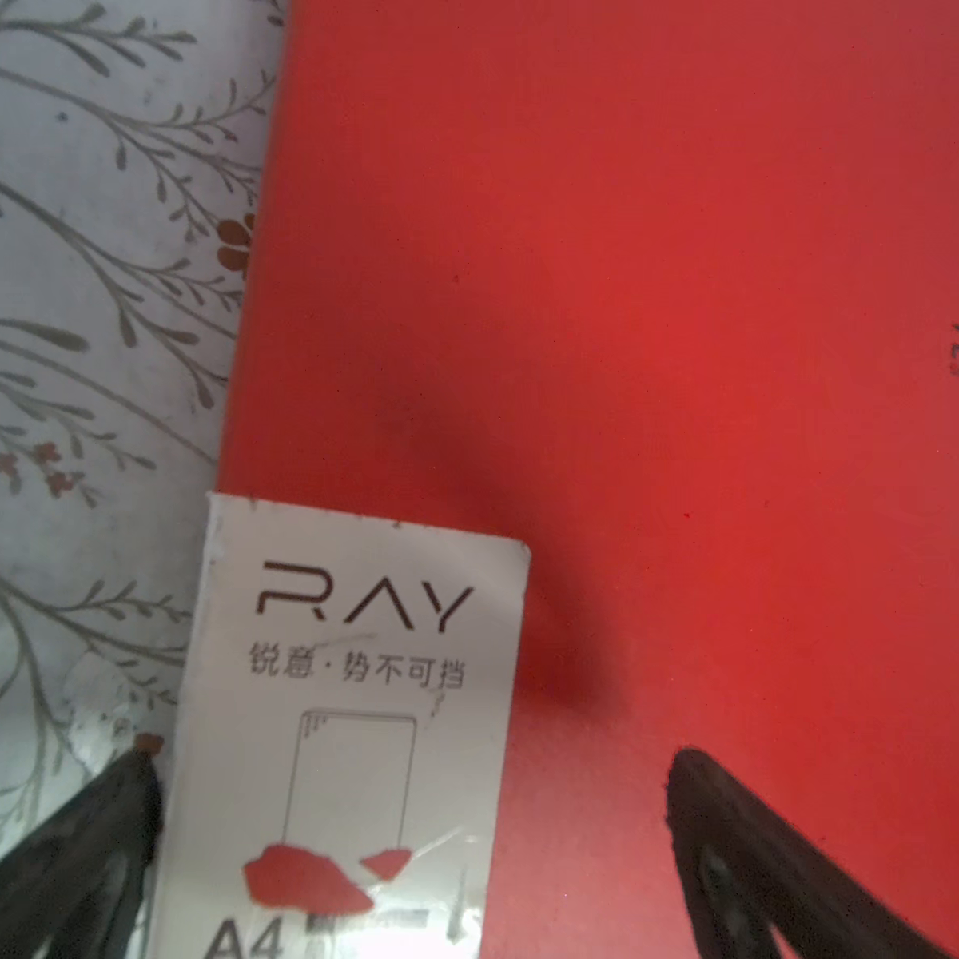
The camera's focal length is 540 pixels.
Where is the white label at column 328, row 837 left-right relative to the gripper fingers, and how far?
1.4 centimeters left
